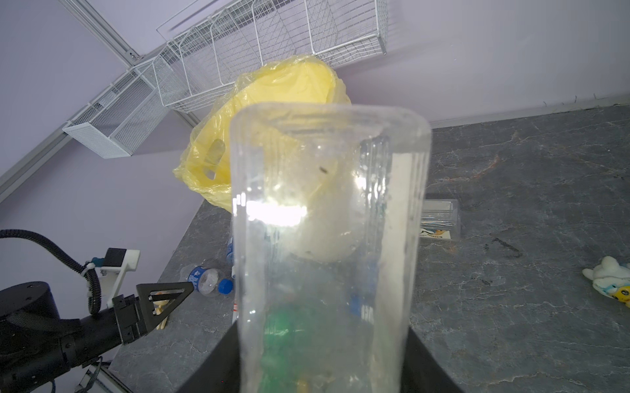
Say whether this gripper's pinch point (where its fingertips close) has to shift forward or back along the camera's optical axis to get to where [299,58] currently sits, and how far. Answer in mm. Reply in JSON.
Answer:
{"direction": "forward", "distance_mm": 276}

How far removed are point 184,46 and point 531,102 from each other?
866 mm

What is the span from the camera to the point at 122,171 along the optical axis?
2.177 ft

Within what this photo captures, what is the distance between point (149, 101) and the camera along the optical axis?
0.583 metres

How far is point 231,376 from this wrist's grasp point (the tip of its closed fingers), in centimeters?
4.0

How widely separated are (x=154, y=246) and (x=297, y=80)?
0.692m

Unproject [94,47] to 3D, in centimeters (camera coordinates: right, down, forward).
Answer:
(-62.9, -37.1, 61.9)

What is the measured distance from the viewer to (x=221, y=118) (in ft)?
1.365

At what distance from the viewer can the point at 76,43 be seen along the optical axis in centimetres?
58.8

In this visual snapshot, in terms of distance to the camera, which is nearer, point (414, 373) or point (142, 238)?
point (414, 373)

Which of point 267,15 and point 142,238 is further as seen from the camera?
point 142,238

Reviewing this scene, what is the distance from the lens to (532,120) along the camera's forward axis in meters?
0.472

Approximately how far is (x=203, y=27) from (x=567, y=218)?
2.675 ft

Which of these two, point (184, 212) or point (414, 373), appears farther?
point (184, 212)

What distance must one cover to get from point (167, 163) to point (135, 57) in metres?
0.313

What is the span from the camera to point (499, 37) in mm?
427

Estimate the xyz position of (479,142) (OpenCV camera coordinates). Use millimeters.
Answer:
(361, -98, 495)

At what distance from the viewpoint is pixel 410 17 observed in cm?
44.1

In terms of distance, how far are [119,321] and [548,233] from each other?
2.206 ft

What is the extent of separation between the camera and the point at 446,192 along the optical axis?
464 millimetres

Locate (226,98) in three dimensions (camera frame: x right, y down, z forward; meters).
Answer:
(-0.175, -0.161, 0.418)

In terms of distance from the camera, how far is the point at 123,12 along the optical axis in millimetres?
581

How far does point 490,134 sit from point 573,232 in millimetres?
233

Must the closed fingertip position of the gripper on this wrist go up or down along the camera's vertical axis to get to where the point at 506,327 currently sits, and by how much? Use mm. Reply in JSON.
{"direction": "down", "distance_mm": 138}

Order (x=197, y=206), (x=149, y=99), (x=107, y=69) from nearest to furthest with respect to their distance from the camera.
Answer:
(x=149, y=99)
(x=107, y=69)
(x=197, y=206)

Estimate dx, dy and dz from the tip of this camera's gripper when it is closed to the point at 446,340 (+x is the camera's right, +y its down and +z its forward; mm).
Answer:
(197, 168, 244)

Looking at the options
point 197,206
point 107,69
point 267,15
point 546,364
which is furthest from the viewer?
point 197,206
